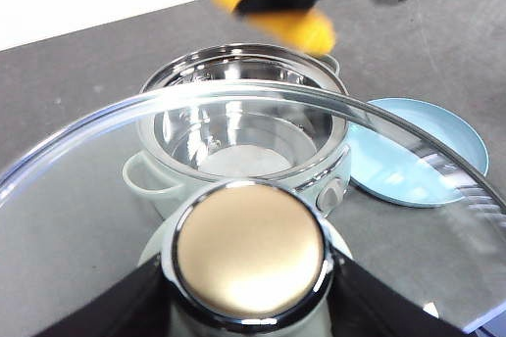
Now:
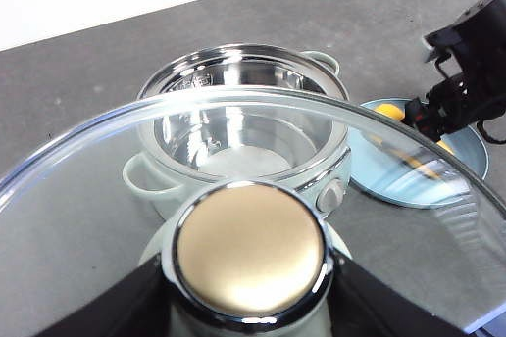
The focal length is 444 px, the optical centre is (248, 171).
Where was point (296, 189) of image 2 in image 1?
[296, 188]
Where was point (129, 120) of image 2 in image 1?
[128, 115]
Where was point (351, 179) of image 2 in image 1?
[351, 178]
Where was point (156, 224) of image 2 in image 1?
[156, 224]
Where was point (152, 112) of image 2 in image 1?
[151, 107]
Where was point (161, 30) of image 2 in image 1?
[161, 30]
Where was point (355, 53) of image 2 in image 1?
[355, 53]
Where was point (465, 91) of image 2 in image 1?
moved
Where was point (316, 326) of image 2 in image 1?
moved
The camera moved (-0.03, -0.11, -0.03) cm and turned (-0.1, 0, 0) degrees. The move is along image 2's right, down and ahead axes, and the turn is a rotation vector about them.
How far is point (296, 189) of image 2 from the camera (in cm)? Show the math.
In image 1: (296, 188)
Lens distortion: small
With the camera's turn undone = (296, 188) rotated by (0.1, 0, 0) degrees = (296, 187)
Parallax in y = 187 - 189 = -2 px, too small to triangulate
Depth by eye: about 37.6 cm
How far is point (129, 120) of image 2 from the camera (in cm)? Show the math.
In image 1: (128, 115)
Lens distortion: small
With the camera's turn undone = (128, 115) rotated by (0.1, 0, 0) degrees = (128, 114)
Parallax in y = 114 - 120 = -6 px, too small to triangulate
Depth by eye: about 19.0 cm
